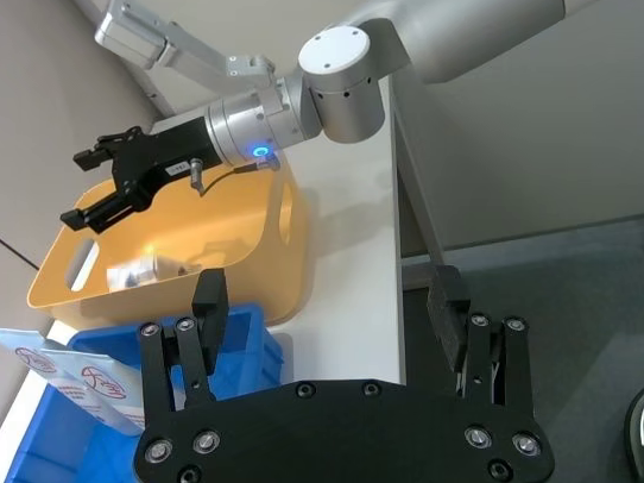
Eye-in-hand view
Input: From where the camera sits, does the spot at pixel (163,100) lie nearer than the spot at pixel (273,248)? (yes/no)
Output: no
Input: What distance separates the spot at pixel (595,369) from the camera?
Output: The distance from the camera to the spot at pixel (595,369) is 1075 mm.
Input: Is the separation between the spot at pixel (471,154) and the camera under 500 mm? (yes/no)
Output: no
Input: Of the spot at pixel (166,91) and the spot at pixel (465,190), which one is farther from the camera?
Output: Comparing the spot at pixel (166,91) and the spot at pixel (465,190), the more distant object is the spot at pixel (465,190).
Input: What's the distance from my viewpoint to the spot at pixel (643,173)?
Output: From the viewpoint of this photo, the spot at pixel (643,173) is 1059 mm away.
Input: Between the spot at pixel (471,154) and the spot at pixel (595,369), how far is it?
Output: The spot at pixel (595,369) and the spot at pixel (471,154) are 568 mm apart.
